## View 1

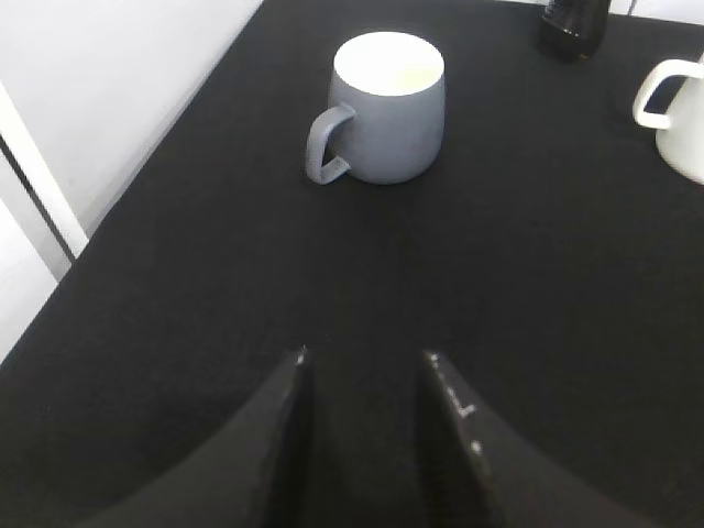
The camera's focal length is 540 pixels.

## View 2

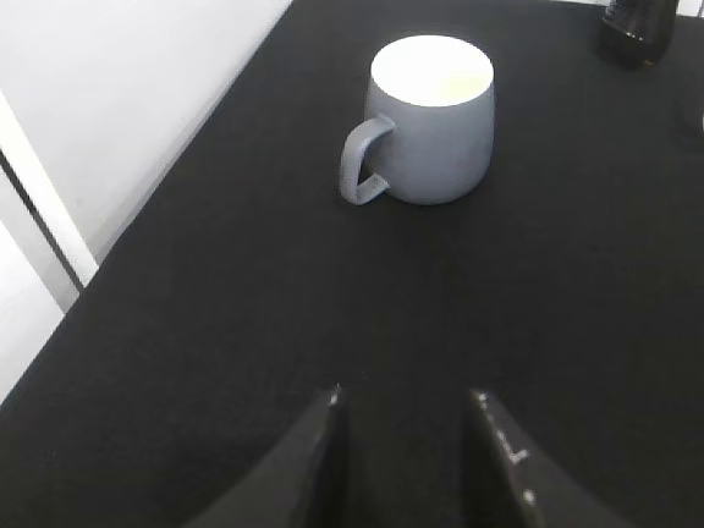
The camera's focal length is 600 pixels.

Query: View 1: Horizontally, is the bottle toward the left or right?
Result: right
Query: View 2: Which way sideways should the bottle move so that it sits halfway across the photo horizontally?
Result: left
